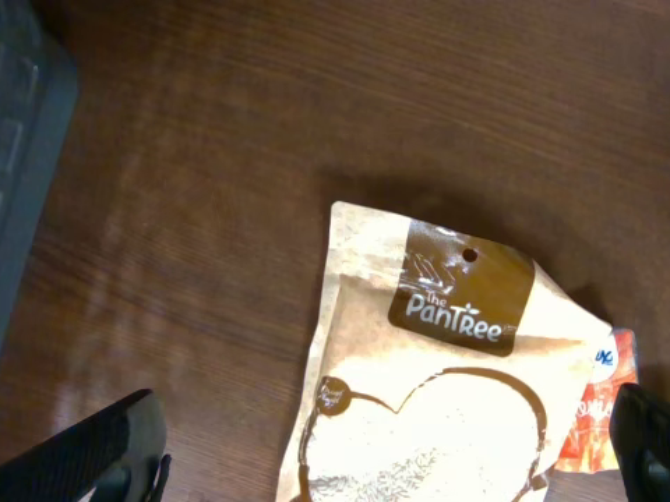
Q: The PanTree bag at (455, 342) sits on which side of the fingers, left or right?
A: right
Q: How far off is the PanTree bag at (455, 342) from whoever took this picture, in centimeters?
A: about 24.8 centimetres
